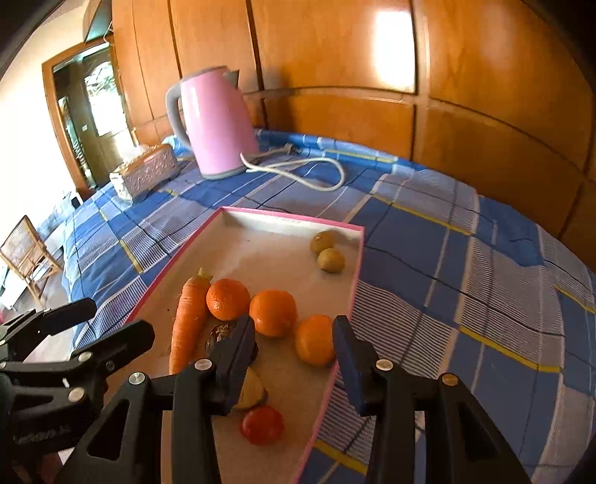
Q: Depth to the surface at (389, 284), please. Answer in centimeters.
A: 22.1
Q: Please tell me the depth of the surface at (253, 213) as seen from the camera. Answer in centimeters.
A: 28.2
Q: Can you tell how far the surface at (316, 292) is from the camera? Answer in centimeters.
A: 21.9
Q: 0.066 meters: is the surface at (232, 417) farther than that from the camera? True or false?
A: true
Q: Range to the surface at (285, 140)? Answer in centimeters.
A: 51.2
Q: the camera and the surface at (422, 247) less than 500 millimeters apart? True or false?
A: true
